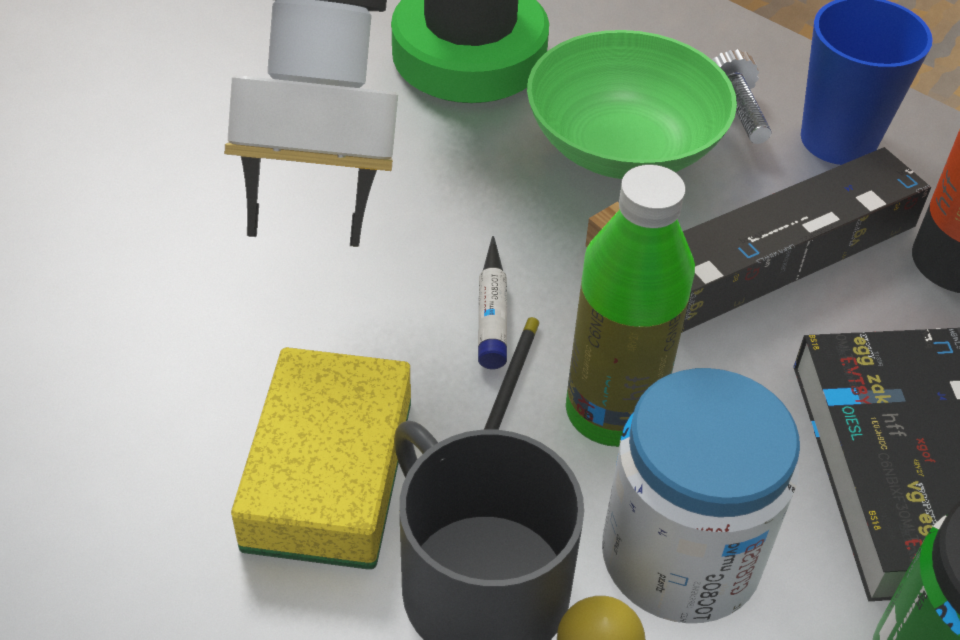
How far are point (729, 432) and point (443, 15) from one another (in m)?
0.424

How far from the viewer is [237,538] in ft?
2.138

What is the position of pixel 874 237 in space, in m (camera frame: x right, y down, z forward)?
(0.254, -0.053, 0.818)

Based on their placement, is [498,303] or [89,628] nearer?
[89,628]

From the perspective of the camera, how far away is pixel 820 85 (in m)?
0.839

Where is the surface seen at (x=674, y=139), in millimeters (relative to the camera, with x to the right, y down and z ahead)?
(135, -125, 883)

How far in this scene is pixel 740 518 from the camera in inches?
22.56

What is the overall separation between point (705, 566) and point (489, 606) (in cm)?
10.3

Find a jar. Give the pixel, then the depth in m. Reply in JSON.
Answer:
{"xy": [699, 494], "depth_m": 0.562}

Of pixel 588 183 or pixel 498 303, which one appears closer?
pixel 498 303

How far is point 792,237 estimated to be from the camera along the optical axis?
77.7cm

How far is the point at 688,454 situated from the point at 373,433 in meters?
0.178

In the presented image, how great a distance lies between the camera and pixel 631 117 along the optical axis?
899 millimetres

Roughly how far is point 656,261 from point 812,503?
178 millimetres

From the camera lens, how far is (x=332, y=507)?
25.16 inches

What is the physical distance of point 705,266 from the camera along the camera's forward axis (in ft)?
2.487

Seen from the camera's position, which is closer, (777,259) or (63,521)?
(63,521)

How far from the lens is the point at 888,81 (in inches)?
31.98

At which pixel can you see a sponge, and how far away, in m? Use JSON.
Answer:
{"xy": [323, 459], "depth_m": 0.658}
